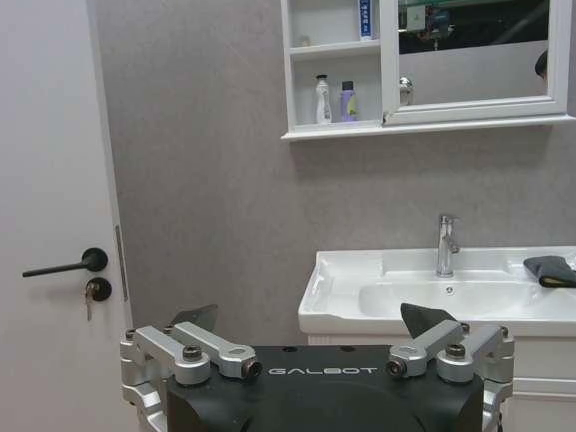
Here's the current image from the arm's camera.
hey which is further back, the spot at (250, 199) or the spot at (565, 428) I'd go with the spot at (250, 199).
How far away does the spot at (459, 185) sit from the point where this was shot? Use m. It's about 1.2 meters away.
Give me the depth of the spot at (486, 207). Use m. 1.2 meters.
